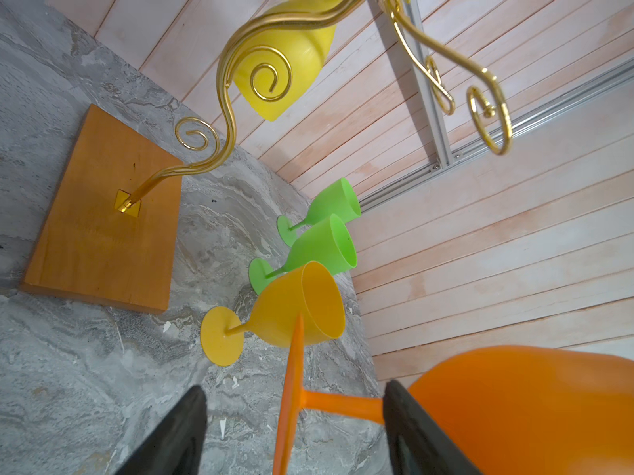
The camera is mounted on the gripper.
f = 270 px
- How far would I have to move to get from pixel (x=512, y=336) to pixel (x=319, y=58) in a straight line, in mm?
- 738 millimeters
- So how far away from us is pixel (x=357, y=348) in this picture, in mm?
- 679 millimeters
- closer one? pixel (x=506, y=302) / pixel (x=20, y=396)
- pixel (x=20, y=396)
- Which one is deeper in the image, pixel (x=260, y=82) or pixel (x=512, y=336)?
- pixel (x=512, y=336)
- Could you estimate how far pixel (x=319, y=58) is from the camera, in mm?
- 255 millimeters
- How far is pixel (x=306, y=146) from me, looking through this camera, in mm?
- 661 millimeters
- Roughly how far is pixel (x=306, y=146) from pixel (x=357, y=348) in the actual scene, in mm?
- 492 millimeters
